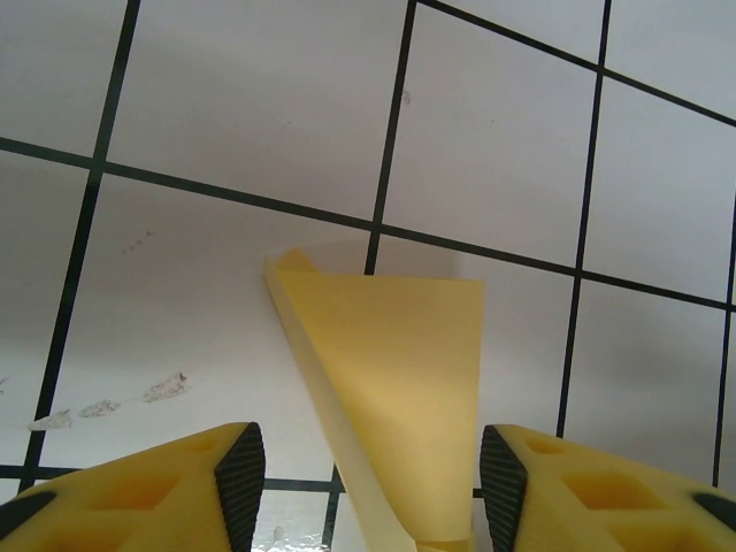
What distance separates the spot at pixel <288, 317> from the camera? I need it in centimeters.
It's 16.2 centimeters away.

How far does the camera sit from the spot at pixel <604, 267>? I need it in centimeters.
Close to 21.4 centimeters.

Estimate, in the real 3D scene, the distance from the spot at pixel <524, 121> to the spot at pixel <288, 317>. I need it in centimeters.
I get 13.7 centimeters.

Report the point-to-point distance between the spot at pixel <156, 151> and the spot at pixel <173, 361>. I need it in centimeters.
Around 7.3 centimeters, point to point.

